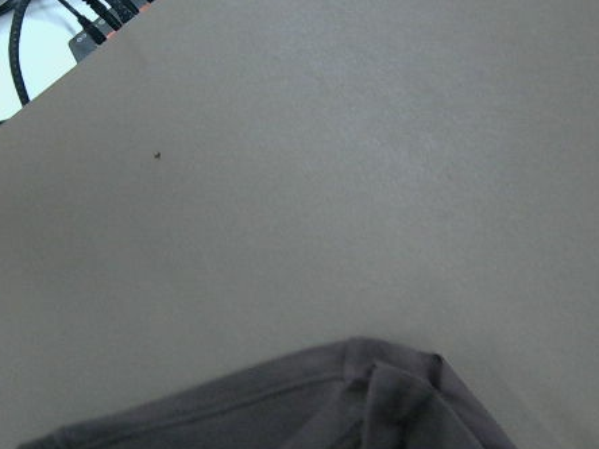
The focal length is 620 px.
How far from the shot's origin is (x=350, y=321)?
262 millimetres

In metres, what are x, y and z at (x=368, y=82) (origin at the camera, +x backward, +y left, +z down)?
(-0.296, -0.033, -0.067)

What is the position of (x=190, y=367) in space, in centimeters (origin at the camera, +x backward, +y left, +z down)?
(-27.4, 4.7, 6.2)

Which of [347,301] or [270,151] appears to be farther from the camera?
[270,151]

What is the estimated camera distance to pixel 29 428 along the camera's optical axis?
285 mm

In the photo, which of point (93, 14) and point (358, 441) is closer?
point (358, 441)

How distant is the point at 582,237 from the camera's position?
0.247 metres

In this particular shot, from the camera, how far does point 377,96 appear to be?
29.3 cm

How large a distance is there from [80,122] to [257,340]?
15.5 centimetres

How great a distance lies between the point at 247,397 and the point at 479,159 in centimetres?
14.3

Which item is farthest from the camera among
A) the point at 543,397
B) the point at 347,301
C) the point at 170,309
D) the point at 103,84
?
the point at 103,84

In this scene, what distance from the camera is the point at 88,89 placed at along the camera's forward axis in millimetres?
341

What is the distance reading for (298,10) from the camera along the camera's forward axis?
12.64 inches

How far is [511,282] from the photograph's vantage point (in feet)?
0.817

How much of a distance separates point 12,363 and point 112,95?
0.142 metres

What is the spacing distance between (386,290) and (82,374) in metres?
0.142

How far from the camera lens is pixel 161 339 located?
0.282 metres

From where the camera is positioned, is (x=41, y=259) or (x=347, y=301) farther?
(x=41, y=259)

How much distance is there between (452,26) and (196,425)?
8.46 inches

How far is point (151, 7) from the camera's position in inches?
13.67

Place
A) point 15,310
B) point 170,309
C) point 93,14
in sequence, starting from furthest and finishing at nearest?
point 93,14
point 15,310
point 170,309

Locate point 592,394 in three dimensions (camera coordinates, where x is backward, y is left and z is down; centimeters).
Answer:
(-22.8, -11.2, 6.5)

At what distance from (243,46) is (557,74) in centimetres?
15.3
